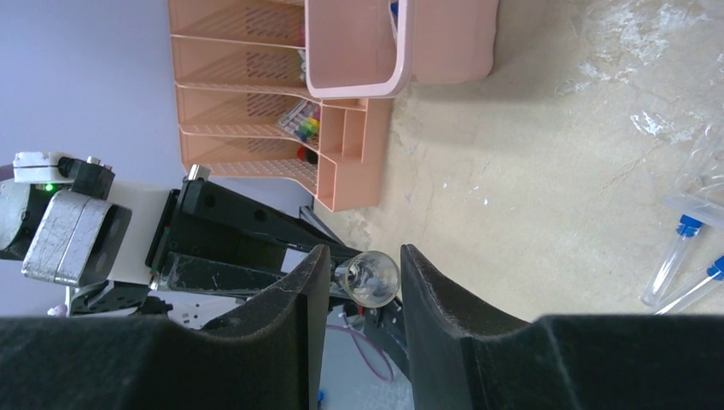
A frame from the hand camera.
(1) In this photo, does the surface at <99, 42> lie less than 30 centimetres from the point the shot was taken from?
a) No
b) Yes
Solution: a
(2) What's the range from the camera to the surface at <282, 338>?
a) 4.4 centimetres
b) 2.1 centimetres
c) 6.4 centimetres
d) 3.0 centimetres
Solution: c
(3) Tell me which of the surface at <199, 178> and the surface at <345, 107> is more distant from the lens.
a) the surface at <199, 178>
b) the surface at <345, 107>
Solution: b
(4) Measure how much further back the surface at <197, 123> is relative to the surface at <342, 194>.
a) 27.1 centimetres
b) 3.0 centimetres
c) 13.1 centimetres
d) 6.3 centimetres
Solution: c
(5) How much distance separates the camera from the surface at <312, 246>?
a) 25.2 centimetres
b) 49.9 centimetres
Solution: a
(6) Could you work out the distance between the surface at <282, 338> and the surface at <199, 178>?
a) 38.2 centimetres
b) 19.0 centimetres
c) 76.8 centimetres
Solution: b
